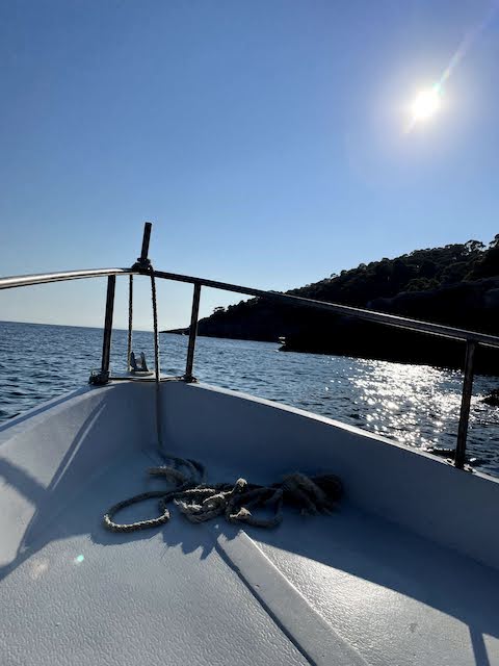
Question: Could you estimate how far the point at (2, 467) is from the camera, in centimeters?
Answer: 114.0 centimeters

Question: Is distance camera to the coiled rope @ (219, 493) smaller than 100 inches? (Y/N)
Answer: Y

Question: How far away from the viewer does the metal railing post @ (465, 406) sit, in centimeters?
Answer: 127.0 centimeters

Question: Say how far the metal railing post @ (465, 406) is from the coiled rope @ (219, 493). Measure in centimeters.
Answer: 74.4 centimeters

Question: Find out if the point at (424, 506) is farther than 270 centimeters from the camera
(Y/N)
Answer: N

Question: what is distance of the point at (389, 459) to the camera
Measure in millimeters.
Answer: 1432 millimeters

